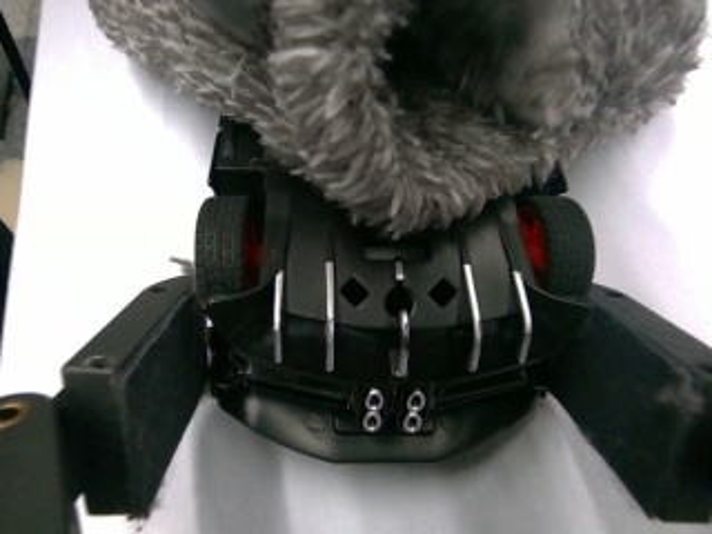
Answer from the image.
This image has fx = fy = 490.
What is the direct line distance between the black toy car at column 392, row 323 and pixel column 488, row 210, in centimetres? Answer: 2.6 centimetres
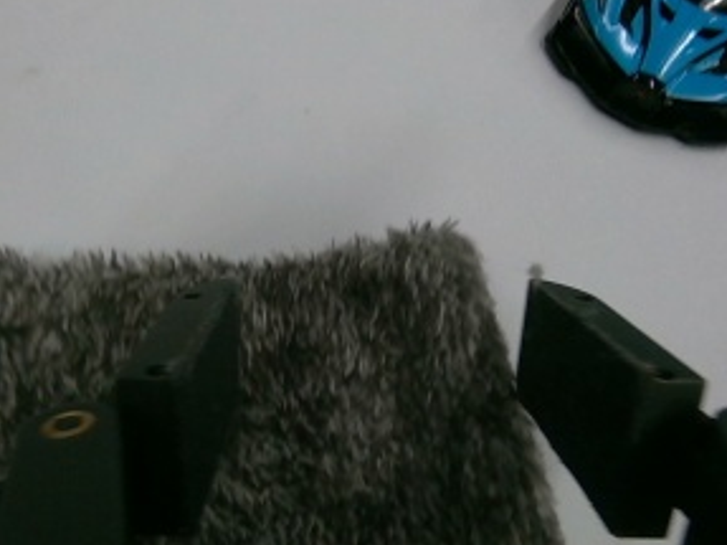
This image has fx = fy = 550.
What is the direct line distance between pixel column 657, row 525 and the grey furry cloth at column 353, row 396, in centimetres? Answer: 5.9 centimetres
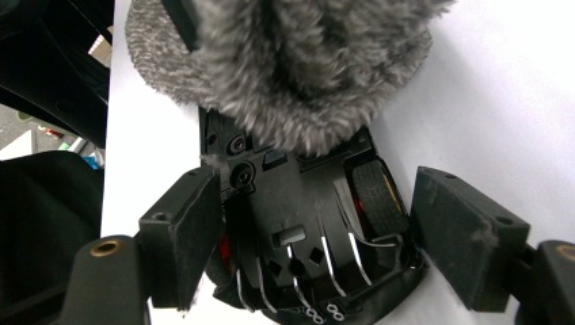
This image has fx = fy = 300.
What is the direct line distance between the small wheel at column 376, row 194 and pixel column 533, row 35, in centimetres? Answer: 10.5 centimetres
